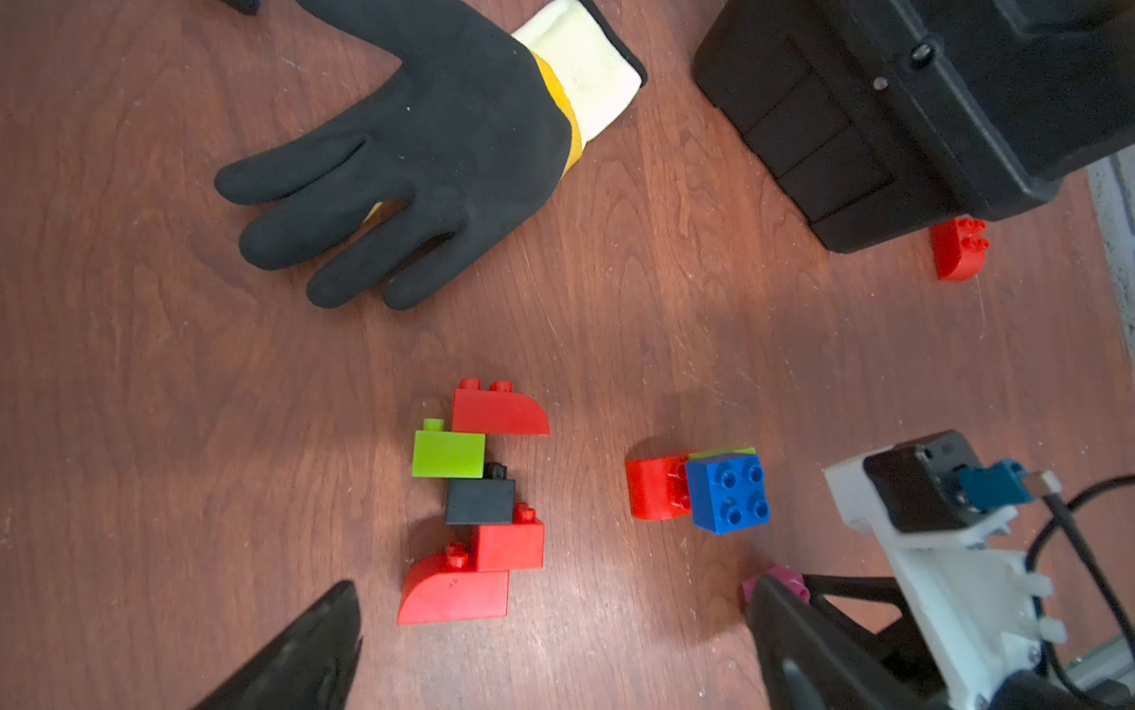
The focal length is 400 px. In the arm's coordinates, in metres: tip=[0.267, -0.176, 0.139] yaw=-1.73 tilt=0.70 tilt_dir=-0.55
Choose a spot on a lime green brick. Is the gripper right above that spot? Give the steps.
Lime green brick: pixel (448, 455)
Where the gripper would land: (497, 515)
Offset right in the image ~ -0.023 m
Offset up in the image ~ 0.026 m
Image right, in the arm's axes = (cos(yaw), sin(yaw)) = (cos(-1.73), sin(-1.73)) = (-0.159, -0.987)
Image up, in the arm's axes = (-sin(yaw), cos(yaw)) = (0.987, -0.159)
Move = offset right * image right + offset up * image up = -0.023 * (-0.159, -0.987) + 0.026 * (0.987, -0.159) = (0.029, 0.019) m
Target = tip + move = (0.267, -0.176) + (0.029, 0.019) = (0.296, -0.157) m
Length of the move = sqrt(0.029**2 + 0.019**2) = 0.035 m
Lined up (within 0.02 m)? 0.035 >= 0.02, so no
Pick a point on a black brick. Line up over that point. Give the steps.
Black brick: pixel (479, 502)
Where the gripper would land: (497, 515)
Offset right in the image ~ -0.008 m
Offset up in the image ~ 0.006 m
Image right, in the arm's axes = (cos(yaw), sin(yaw)) = (cos(-1.73), sin(-1.73)) = (-0.159, -0.987)
Image up, in the arm's axes = (-sin(yaw), cos(yaw)) = (0.987, -0.159)
Move = offset right * image right + offset up * image up = -0.008 * (-0.159, -0.987) + 0.006 * (0.987, -0.159) = (0.007, 0.007) m
Target = tip + move = (0.267, -0.176) + (0.007, 0.007) = (0.274, -0.169) m
Length of the move = sqrt(0.007**2 + 0.007**2) = 0.010 m
Lined up already (within 0.02 m)? 0.010 < 0.02, so yes
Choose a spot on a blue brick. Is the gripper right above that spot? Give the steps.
Blue brick: pixel (728, 493)
Where the gripper would land: (497, 515)
Offset right in the image ~ 0.108 m
Offset up in the image ~ 0.007 m
Image right, in the arm's axes = (cos(yaw), sin(yaw)) = (cos(-1.73), sin(-1.73)) = (-0.159, -0.987)
Image up, in the arm's axes = (-sin(yaw), cos(yaw)) = (0.987, -0.159)
Move = offset right * image right + offset up * image up = 0.108 * (-0.159, -0.987) + 0.007 * (0.987, -0.159) = (-0.010, -0.108) m
Target = tip + move = (0.267, -0.176) + (-0.010, -0.108) = (0.257, -0.284) m
Length of the move = sqrt((-0.010)**2 + (-0.108)**2) = 0.108 m
Lined up (within 0.02 m)? 0.108 >= 0.02, so no
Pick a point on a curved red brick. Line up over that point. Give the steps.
Curved red brick: pixel (501, 415)
Where the gripper would land: (497, 515)
Offset right in the image ~ 0.001 m
Offset up in the image ~ 0.044 m
Image right, in the arm's axes = (cos(yaw), sin(yaw)) = (cos(-1.73), sin(-1.73)) = (-0.159, -0.987)
Image up, in the arm's axes = (-sin(yaw), cos(yaw)) = (0.987, -0.159)
Move = offset right * image right + offset up * image up = 0.001 * (-0.159, -0.987) + 0.044 * (0.987, -0.159) = (0.043, -0.008) m
Target = tip + move = (0.267, -0.176) + (0.043, -0.008) = (0.310, -0.184) m
Length of the move = sqrt(0.043**2 + (-0.008)**2) = 0.044 m
Lined up already (within 0.02 m)? 0.044 >= 0.02, so no
